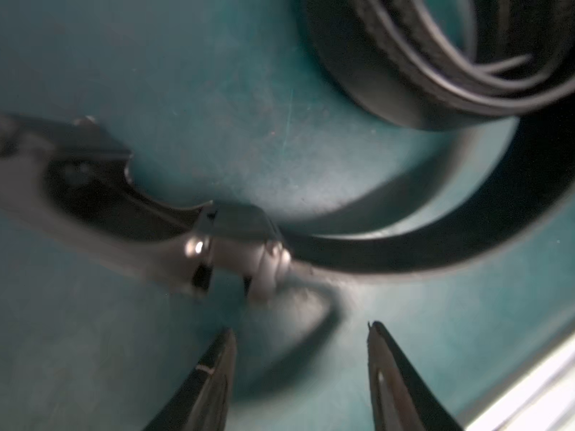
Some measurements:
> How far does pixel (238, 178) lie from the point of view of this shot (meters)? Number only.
0.093
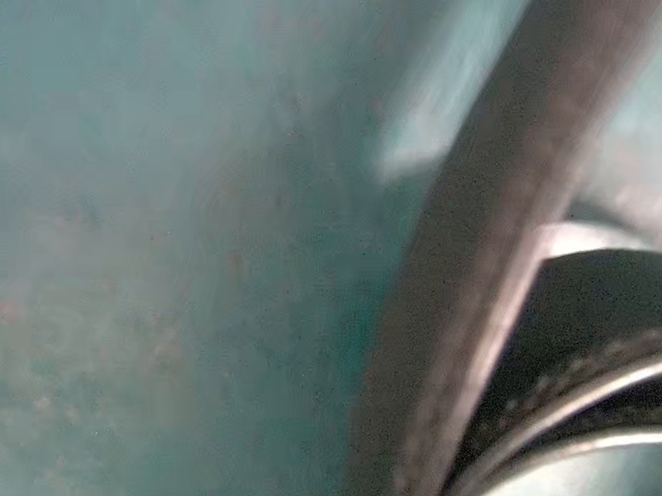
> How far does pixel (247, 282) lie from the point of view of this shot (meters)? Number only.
0.101
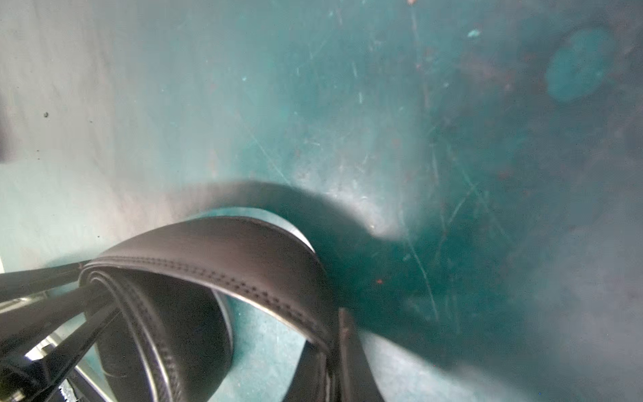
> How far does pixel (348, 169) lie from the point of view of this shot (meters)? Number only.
0.093
